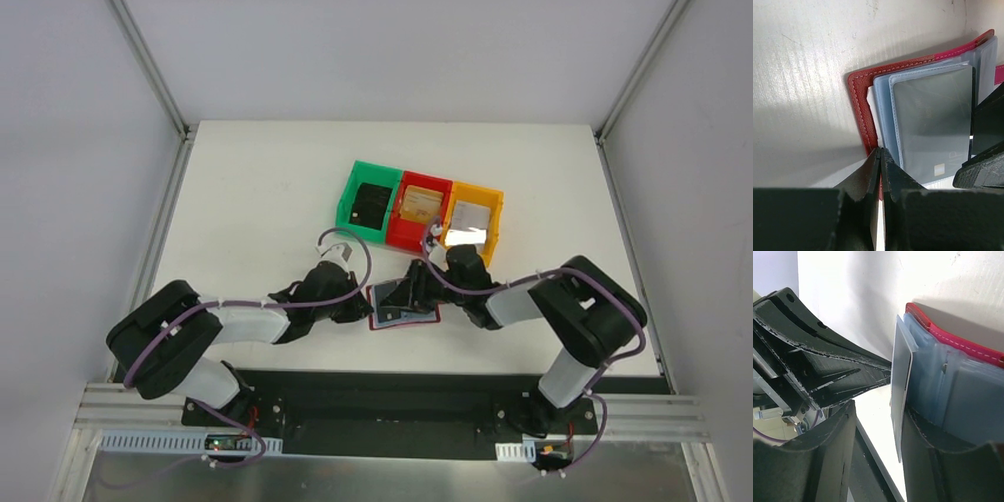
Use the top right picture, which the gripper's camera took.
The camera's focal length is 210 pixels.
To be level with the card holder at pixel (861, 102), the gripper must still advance 16 mm.
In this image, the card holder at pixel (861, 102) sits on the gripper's left.
